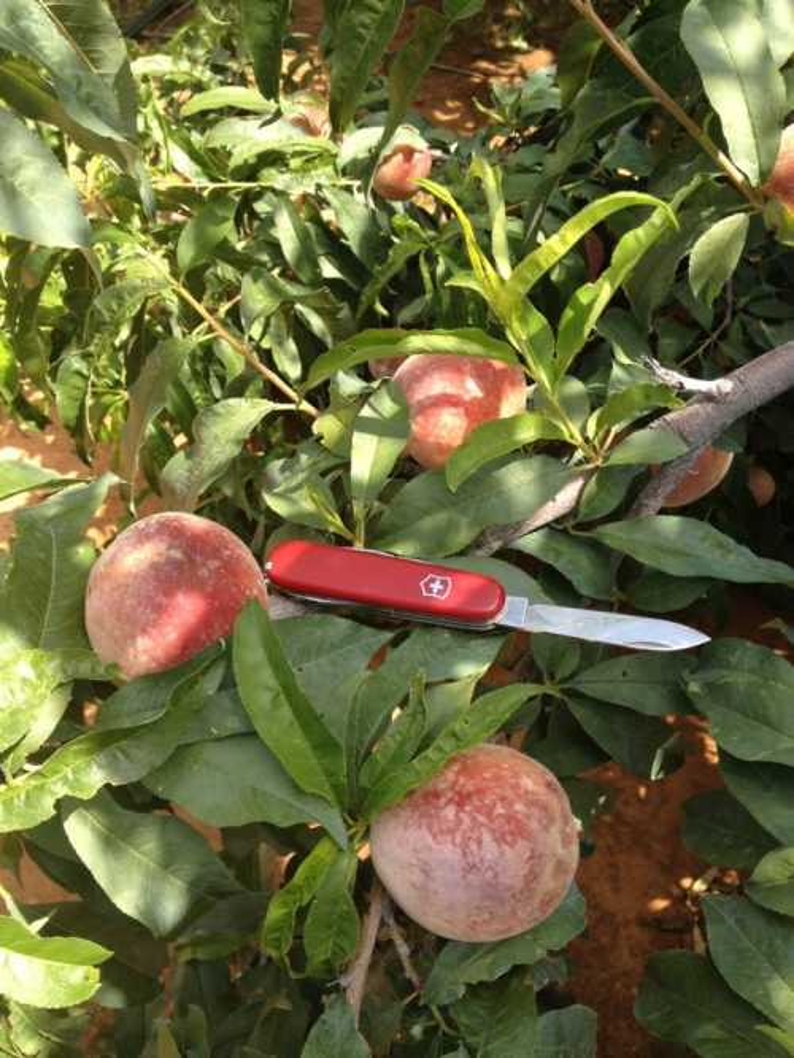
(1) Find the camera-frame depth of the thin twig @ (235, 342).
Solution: 67.5 centimetres
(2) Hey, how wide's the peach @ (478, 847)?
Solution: 6.9 centimetres
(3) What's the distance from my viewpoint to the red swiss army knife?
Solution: 56.5 centimetres
